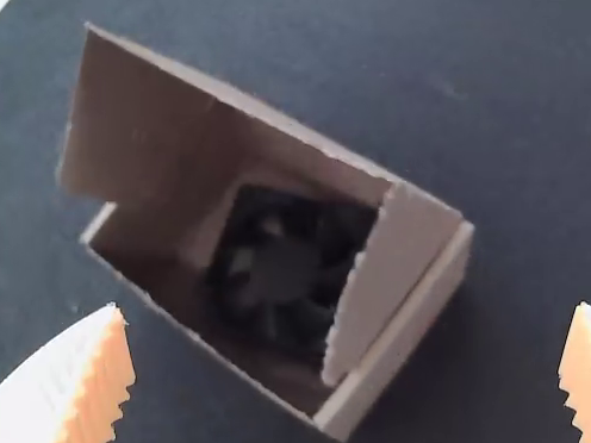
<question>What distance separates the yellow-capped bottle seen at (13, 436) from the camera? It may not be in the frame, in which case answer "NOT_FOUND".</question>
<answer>NOT_FOUND</answer>
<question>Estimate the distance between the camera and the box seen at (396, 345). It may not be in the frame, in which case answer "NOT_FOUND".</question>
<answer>Depth: 31.8 centimetres.</answer>
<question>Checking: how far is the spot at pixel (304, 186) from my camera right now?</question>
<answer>It's about 42.8 centimetres away.</answer>
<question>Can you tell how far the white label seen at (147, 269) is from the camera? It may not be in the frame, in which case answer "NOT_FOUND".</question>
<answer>NOT_FOUND</answer>
